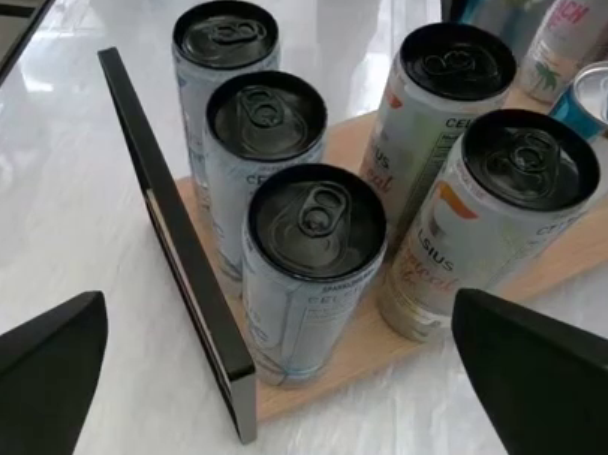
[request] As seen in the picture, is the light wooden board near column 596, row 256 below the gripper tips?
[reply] No.
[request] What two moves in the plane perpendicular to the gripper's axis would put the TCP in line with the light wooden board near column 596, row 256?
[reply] Right 25.0 cm / down 7.6 cm.
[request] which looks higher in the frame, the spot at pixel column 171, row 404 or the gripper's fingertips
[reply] The gripper's fingertips.
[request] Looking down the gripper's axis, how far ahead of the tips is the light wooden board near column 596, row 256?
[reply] Approx. 22.7 cm.
